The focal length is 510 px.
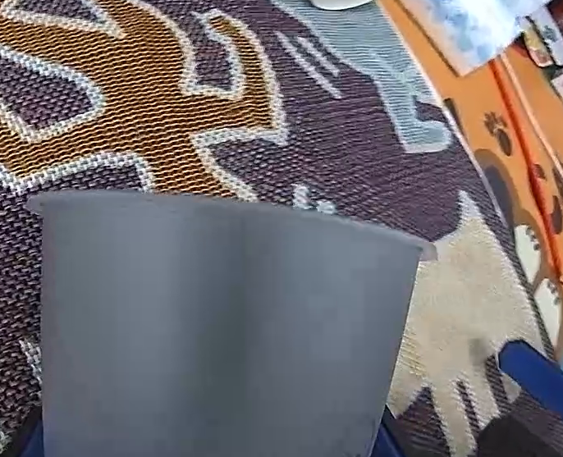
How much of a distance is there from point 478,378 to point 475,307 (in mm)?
41

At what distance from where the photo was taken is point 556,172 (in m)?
0.459

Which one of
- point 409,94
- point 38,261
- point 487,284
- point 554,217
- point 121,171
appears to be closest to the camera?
point 38,261

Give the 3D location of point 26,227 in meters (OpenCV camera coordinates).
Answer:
(-0.084, -0.002, 0.152)

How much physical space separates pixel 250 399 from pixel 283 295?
0.016 meters

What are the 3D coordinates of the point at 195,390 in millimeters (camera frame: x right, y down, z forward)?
(-12, 24, 71)

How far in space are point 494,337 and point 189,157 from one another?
206mm

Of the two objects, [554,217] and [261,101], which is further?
[554,217]

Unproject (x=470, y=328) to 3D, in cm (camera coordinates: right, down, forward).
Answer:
(10.9, 5.4, 26.9)

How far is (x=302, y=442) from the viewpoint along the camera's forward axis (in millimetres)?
75

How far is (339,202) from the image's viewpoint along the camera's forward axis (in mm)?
240

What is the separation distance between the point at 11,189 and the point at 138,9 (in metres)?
0.111

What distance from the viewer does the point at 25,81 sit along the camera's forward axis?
16.9 centimetres

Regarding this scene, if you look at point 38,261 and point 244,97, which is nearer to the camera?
point 38,261

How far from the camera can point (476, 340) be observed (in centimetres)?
27.0

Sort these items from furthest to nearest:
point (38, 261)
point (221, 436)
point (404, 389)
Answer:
1. point (404, 389)
2. point (38, 261)
3. point (221, 436)

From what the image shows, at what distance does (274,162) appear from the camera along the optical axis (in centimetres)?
22.6

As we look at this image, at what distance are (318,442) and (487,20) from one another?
36.9 centimetres

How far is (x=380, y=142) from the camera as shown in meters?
0.277

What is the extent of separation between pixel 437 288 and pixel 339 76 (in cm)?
12.8

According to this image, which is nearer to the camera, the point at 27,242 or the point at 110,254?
the point at 110,254

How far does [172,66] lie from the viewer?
0.697 ft

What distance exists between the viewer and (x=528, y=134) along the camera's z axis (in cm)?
44.6
